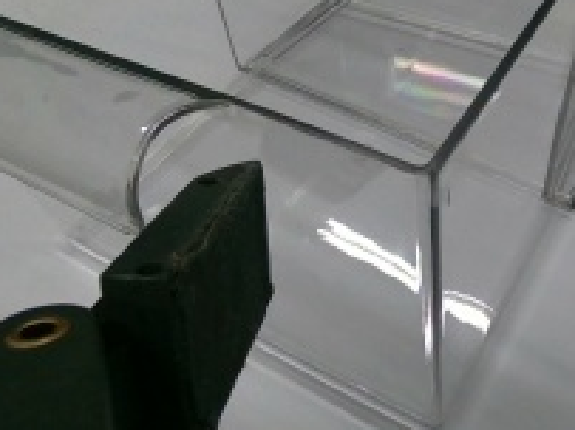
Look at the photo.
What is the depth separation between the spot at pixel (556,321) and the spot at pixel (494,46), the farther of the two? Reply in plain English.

It's 8.6 cm deeper.

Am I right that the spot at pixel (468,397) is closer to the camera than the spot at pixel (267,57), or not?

yep

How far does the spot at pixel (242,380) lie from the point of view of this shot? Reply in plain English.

Somewhere near 18.0 cm.

